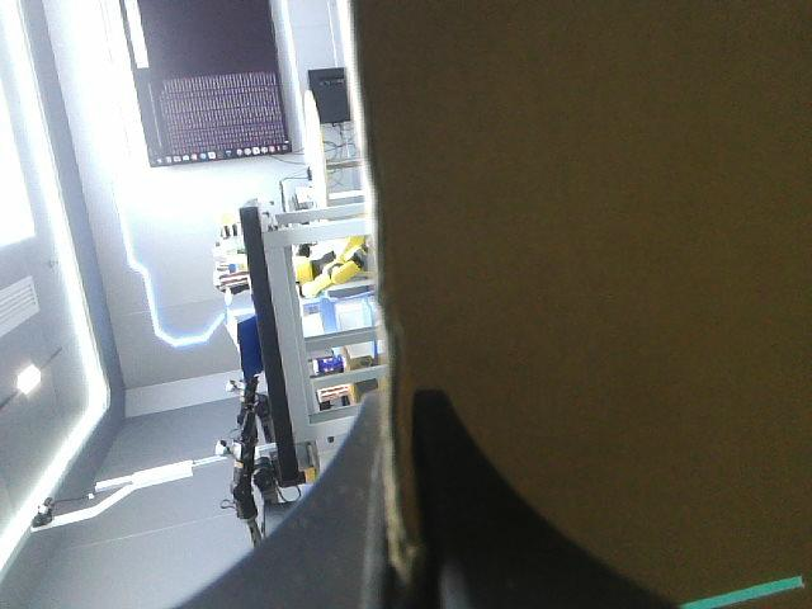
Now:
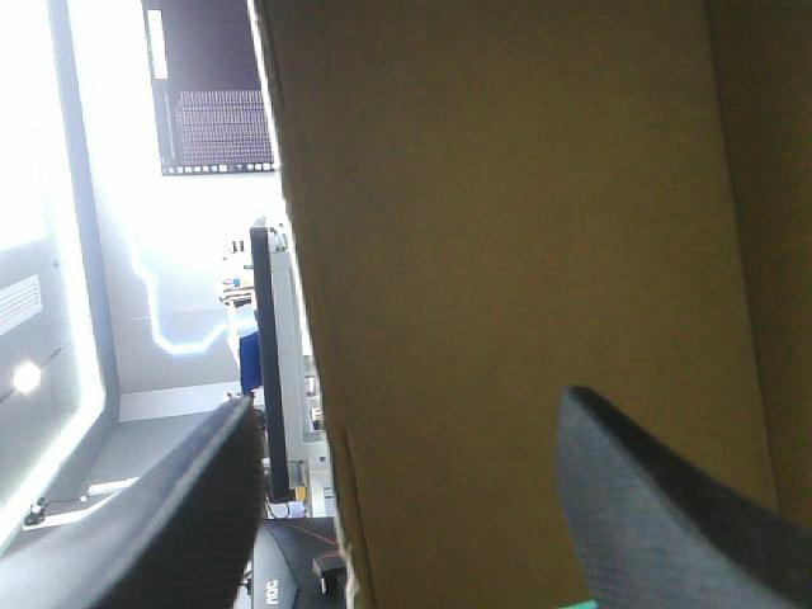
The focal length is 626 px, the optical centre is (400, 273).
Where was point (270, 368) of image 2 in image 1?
[271, 351]
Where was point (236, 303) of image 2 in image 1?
[233, 289]
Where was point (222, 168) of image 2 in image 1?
[211, 155]
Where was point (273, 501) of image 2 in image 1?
[282, 485]
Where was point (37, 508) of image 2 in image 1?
[44, 508]
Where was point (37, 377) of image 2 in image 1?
[39, 378]
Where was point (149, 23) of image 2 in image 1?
[127, 12]
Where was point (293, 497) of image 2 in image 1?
[303, 480]
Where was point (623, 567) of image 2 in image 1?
on the gripper
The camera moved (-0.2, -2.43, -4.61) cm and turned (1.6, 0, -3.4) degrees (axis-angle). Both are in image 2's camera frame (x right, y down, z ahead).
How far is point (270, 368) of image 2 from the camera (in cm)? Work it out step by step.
Same point in image 1: (271, 351)
Lens distortion: small
With the camera's turn undone = (271, 351) rotated by (-1.6, 0, 3.4) degrees = (266, 361)
Shift in y = 361 - 368 = -7 px, too small to triangulate
Estimated depth ~ 162.4 cm
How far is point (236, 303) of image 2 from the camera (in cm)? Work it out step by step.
Same point in image 1: (233, 289)
Lens distortion: small
With the camera's turn undone = (233, 289) rotated by (-1.6, 0, 3.4) degrees = (232, 297)
Shift in y = 297 - 303 = -6 px, too small to triangulate
Estimated depth ~ 248.4 cm
